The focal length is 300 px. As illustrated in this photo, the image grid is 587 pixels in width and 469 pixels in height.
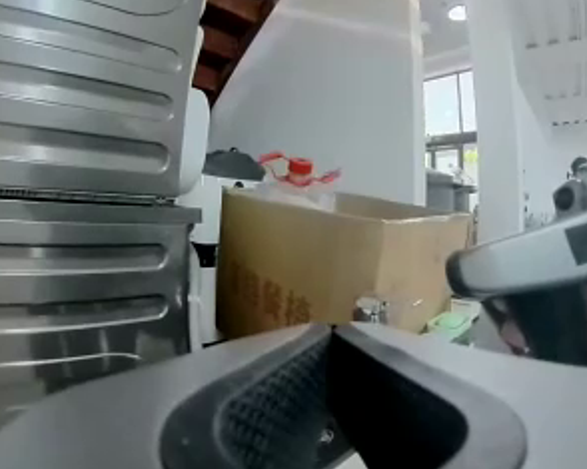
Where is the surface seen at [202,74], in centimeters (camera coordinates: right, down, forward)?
(-61.5, -101.4, 176.0)

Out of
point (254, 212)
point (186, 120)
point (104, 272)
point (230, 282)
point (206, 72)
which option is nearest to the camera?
point (104, 272)

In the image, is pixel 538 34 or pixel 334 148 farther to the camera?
pixel 538 34

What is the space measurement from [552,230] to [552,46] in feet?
12.23

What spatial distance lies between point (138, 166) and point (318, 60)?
1.20 m

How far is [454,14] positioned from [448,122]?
3.10 metres

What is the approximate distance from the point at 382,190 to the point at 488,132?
1.00 meters

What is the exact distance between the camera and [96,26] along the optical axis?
39.5cm

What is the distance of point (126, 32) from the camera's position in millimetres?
431

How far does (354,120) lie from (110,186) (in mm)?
1012

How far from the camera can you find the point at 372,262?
0.52 m

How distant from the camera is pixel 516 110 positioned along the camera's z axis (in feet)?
4.52

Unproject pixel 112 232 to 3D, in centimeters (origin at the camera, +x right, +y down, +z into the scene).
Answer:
(-30.4, 0.4, 48.0)

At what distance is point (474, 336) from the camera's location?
2.138 ft

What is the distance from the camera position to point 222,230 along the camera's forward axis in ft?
2.93

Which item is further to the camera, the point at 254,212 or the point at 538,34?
the point at 538,34

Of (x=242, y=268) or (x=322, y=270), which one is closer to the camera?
(x=322, y=270)

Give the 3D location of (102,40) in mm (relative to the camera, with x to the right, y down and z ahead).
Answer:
(-336, -312, 409)

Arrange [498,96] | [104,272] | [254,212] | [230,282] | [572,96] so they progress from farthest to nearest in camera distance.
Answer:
[572,96], [498,96], [230,282], [254,212], [104,272]

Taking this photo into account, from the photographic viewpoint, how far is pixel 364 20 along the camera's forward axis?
1.11 m

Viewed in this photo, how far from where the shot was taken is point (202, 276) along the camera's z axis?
126.7 cm

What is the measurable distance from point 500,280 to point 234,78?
2.26m

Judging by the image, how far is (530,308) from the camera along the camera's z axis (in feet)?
0.41
